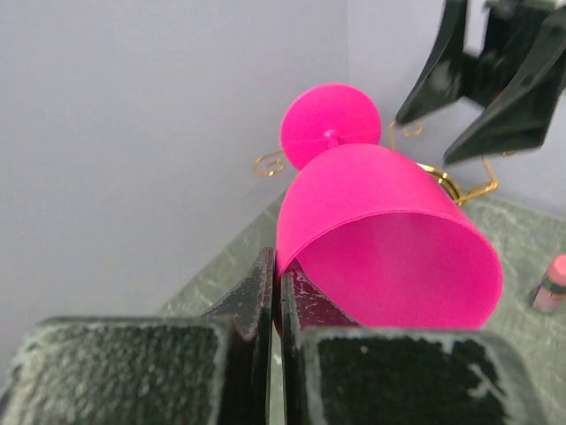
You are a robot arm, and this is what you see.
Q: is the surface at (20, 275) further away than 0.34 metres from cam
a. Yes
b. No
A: a.
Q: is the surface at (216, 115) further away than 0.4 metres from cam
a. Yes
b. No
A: a.
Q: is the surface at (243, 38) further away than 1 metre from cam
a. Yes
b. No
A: b.
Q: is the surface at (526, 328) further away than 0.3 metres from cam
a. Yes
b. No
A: a.
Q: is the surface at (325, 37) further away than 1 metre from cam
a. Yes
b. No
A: b.
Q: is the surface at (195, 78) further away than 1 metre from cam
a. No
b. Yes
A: a.
